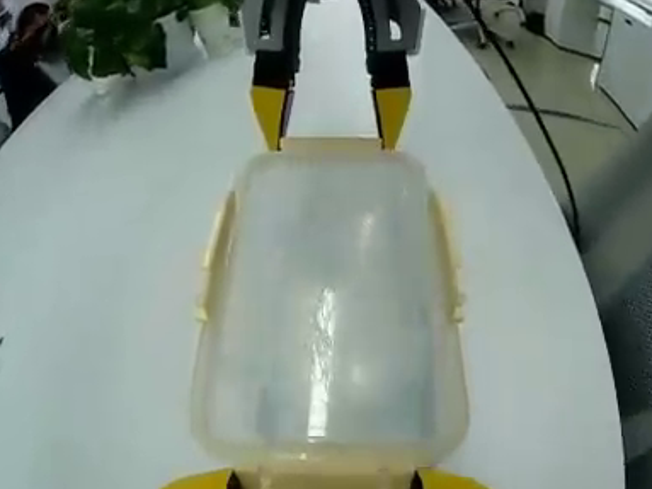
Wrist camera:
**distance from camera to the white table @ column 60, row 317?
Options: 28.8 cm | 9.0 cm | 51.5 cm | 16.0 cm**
28.8 cm

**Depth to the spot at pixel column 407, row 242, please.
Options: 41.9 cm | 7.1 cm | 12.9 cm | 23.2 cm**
23.2 cm

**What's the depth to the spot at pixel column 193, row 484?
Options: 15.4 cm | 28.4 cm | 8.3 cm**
8.3 cm

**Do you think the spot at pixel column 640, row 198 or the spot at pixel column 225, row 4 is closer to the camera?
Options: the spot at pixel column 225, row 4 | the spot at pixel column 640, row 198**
the spot at pixel column 640, row 198

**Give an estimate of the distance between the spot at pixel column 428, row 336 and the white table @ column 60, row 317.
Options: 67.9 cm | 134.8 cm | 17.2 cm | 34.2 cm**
34.2 cm

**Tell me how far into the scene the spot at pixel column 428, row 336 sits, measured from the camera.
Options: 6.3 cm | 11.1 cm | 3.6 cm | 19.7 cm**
19.7 cm

